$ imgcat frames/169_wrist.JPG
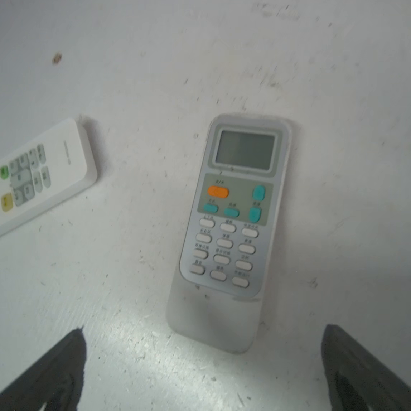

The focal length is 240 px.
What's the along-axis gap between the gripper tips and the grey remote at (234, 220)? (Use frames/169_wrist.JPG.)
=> 6.4 centimetres
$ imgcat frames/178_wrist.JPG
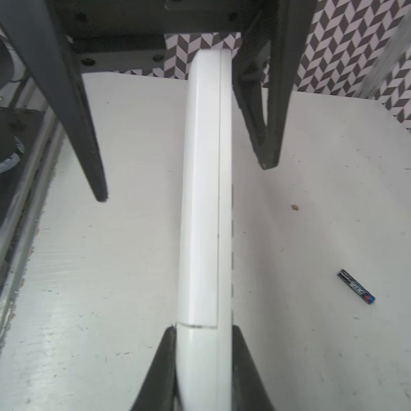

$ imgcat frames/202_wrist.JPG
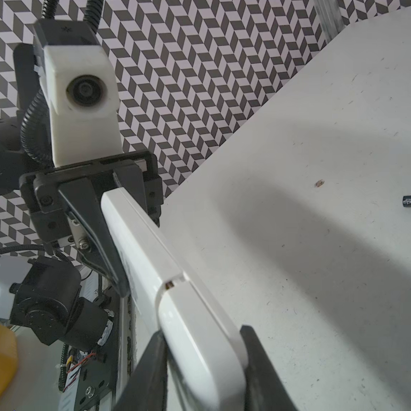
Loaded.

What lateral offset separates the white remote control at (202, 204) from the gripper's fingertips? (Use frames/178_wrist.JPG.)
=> 0.3 centimetres to the right
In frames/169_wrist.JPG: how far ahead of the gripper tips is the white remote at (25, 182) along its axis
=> 12.2 centimetres
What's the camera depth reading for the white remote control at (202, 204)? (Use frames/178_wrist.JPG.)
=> 7.8 centimetres
